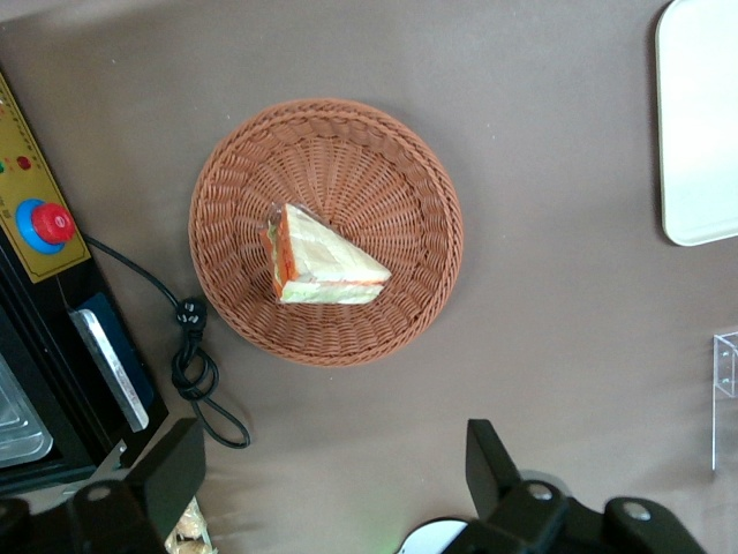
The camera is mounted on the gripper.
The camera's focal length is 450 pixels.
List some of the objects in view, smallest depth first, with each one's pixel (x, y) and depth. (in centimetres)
1. wrapped sandwich: [313, 263]; 42.6 cm
2. white tray: [697, 40]; 45.9 cm
3. brown wicker basket: [361, 170]; 49.3 cm

